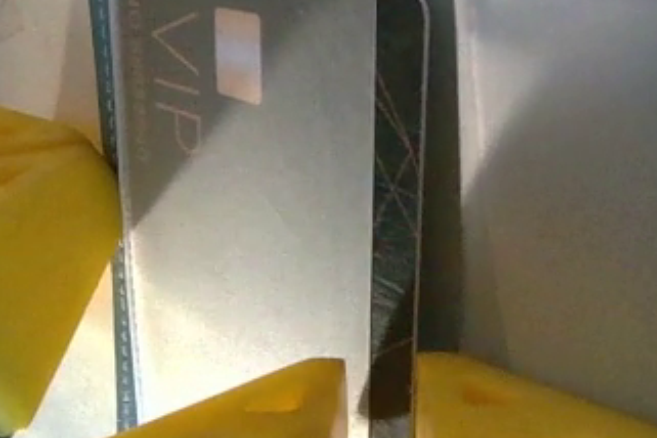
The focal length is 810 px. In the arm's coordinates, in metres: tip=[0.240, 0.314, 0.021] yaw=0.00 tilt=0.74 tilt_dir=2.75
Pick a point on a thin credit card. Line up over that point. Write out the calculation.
Thin credit card: at (267, 82)
Going straight down, the gripper lands at: (392, 388)
Error right in the picture: about -0.018 m
Error up in the picture: about 0.035 m
Picture right, in the arm's axes = (cos(yaw), sin(yaw)) = (cos(0.00), sin(0.00)) = (1.000, 0.000)
Picture up, in the arm's axes = (-sin(yaw), cos(yaw)) = (0.000, 1.000)
Move = error right * picture right + error up * picture up = -0.018 * (1.000, 0.000) + 0.035 * (0.000, 1.000) = (-0.018, 0.035) m
New position = tip + move = (0.240, 0.314) + (-0.018, 0.035) = (0.222, 0.349) m
Length of the move = sqrt((-0.018)^2 + 0.035^2) = 0.039 m
Lined up before the move (within 0.02 m)? 0.039 >= 0.02, so no
